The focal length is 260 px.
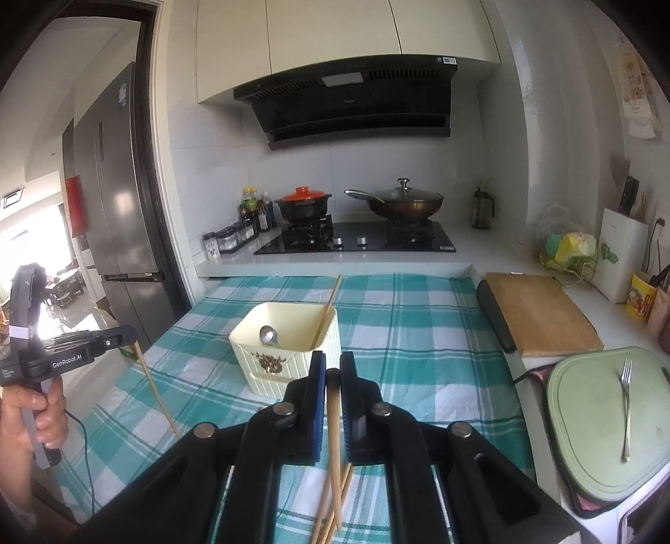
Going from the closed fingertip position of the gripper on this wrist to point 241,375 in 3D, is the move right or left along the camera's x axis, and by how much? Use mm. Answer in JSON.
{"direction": "left", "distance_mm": 182}

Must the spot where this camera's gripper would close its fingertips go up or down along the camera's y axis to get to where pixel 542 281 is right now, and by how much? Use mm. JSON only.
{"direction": "up", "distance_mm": 57}

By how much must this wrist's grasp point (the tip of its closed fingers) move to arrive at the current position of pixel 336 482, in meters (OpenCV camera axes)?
(0.003, 0.102, 0.019)

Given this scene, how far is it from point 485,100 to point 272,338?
1276 mm

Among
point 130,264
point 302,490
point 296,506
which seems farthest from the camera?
point 130,264

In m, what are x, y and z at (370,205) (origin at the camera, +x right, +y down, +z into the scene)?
(0.152, -0.323, 0.941)

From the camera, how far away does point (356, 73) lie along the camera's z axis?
2.341 feet

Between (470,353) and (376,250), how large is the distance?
19.69 inches

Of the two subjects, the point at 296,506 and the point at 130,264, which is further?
the point at 130,264

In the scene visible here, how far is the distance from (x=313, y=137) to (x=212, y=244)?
68.3cm

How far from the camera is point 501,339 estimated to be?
0.417 meters

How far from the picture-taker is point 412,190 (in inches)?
36.48

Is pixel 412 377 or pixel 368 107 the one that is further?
pixel 368 107

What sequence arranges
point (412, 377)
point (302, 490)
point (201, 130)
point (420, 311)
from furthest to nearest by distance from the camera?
point (201, 130), point (420, 311), point (412, 377), point (302, 490)

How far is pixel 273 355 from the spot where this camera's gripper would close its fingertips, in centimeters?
25.3

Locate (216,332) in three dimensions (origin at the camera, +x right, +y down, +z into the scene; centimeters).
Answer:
(-29.9, 11.3, 62.2)

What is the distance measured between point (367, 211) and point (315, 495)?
4.044ft

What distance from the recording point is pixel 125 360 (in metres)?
1.579

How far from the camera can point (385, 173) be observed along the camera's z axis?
1162 mm

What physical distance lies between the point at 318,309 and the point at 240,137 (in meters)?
1.233

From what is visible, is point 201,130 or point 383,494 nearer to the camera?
point 383,494

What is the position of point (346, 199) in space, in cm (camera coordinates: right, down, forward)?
(8.2, -46.4, 126.7)

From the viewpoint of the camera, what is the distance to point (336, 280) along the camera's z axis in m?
0.805

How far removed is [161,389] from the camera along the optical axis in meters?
0.438

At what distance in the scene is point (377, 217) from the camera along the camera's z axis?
1.252m

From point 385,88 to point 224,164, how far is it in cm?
83.3

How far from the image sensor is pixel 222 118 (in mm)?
1002
